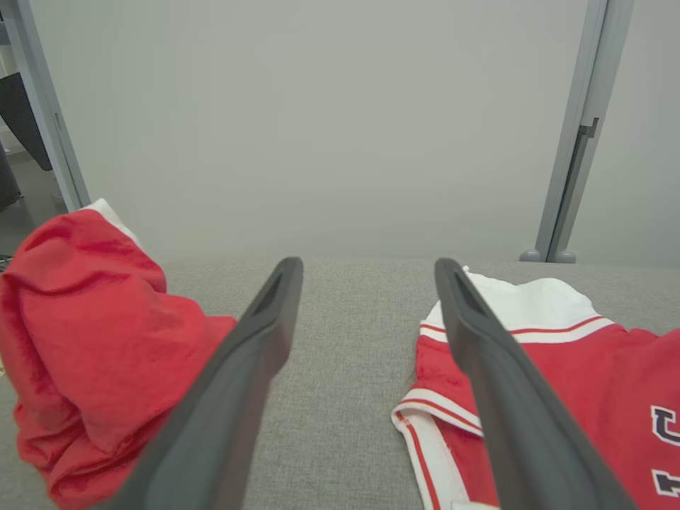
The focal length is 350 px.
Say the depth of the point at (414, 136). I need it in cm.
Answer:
63.5
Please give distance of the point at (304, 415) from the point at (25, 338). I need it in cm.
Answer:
15.8
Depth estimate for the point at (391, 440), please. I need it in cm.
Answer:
21.4
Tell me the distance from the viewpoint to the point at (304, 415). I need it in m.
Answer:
0.237
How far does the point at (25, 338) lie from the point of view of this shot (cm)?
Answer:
19.0
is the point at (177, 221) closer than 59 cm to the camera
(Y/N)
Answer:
N.
